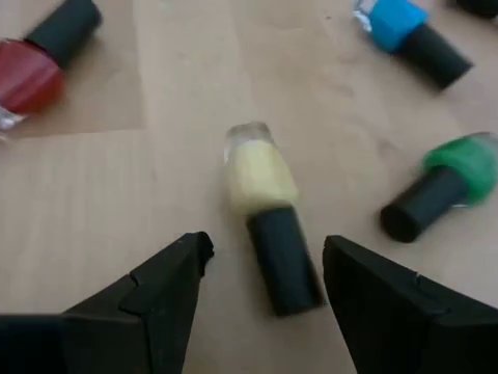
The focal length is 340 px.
[request] Which horizontal direction in the camera image points from the pale yellow bottle at (x=257, y=177) toward the red bottle at (x=17, y=64): right or left?
(A) left
(B) right
[reply] (A)
[request] If a text caption were centered exactly between the pale yellow bottle at (x=257, y=177) and the red bottle at (x=17, y=64), on which side of the caption would the red bottle at (x=17, y=64) be: left or right?
(A) right
(B) left
[reply] (B)
